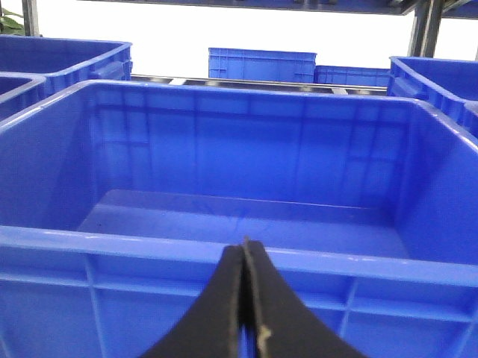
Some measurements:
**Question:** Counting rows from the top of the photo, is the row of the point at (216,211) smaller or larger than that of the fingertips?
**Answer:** Smaller.

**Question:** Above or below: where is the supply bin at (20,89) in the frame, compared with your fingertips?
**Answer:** Above.

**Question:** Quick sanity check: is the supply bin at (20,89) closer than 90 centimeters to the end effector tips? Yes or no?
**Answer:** Yes.

